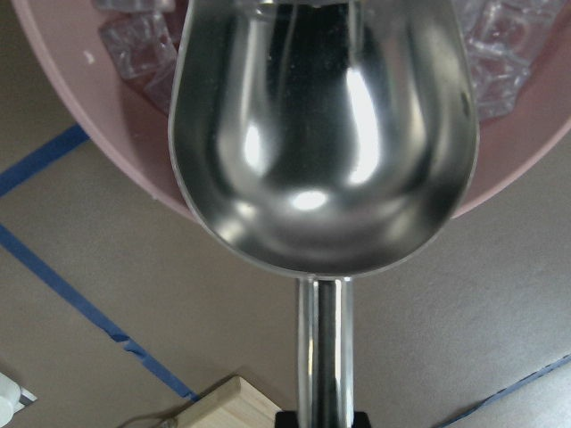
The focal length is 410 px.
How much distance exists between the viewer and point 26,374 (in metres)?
0.28

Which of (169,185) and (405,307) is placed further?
(405,307)

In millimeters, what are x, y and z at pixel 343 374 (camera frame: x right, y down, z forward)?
(16, 46, 118)

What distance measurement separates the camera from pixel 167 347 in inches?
11.59

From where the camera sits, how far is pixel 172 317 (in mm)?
283

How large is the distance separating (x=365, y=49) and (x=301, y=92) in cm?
2.6

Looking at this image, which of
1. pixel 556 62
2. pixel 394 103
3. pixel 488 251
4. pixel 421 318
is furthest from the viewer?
pixel 421 318

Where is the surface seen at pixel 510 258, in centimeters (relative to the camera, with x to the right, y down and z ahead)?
(17.1, 3.5, 31.4)

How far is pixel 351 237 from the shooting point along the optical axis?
12.7 cm

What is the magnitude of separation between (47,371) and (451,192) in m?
0.29

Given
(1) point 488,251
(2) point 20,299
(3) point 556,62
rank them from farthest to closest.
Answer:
(1) point 488,251
(2) point 20,299
(3) point 556,62

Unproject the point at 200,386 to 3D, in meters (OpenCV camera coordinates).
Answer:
(-0.067, 0.134, 0.318)

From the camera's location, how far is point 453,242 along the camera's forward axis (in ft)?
0.97

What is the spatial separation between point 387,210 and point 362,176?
1.4 centimetres

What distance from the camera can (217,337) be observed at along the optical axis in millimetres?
298

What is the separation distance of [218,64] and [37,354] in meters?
0.25

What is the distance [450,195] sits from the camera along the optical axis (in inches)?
5.08

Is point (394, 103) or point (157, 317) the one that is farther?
point (157, 317)

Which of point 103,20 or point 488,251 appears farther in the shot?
point 488,251

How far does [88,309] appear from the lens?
268 millimetres

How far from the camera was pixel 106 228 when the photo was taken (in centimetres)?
24.5

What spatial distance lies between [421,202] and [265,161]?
0.168ft

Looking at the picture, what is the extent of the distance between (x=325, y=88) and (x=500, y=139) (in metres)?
0.08
